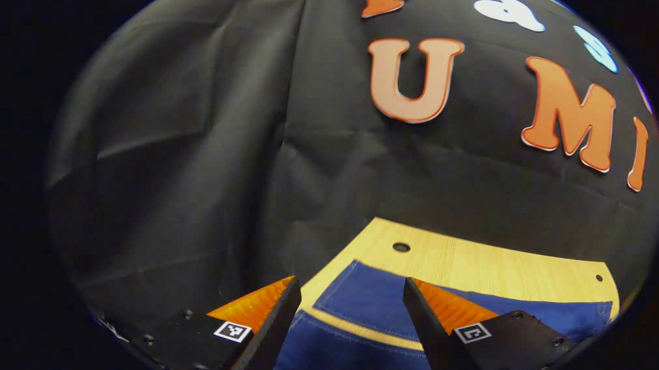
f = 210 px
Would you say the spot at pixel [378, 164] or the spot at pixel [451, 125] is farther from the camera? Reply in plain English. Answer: The spot at pixel [378, 164] is further away.
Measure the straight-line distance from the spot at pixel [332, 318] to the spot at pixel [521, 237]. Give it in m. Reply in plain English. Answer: Around 0.724 m.
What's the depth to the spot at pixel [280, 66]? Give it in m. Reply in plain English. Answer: The depth is 0.621 m.
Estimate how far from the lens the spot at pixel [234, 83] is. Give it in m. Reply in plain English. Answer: About 0.515 m.
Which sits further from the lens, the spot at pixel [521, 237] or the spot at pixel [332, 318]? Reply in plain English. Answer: That would be the spot at pixel [521, 237].
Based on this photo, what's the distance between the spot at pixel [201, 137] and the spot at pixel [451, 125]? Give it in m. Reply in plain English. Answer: About 0.728 m, straight-line.
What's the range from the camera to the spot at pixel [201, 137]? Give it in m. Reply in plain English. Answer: It's roughly 0.493 m from the lens.
